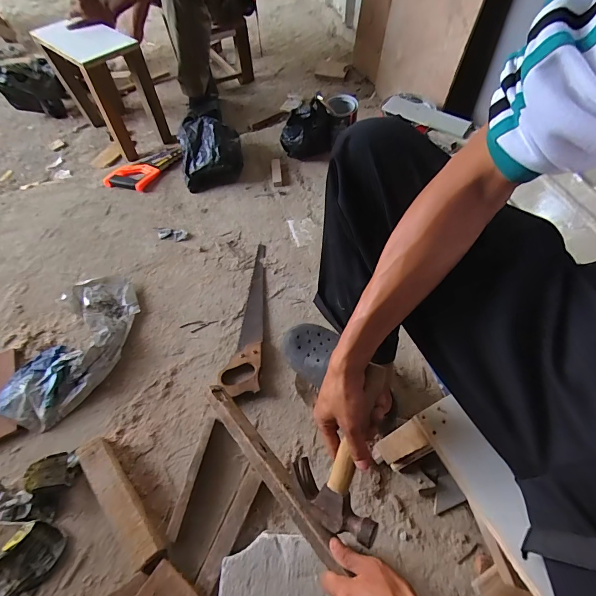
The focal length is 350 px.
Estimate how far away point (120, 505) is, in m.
0.618
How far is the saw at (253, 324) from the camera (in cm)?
84.2
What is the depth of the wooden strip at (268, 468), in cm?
52.6
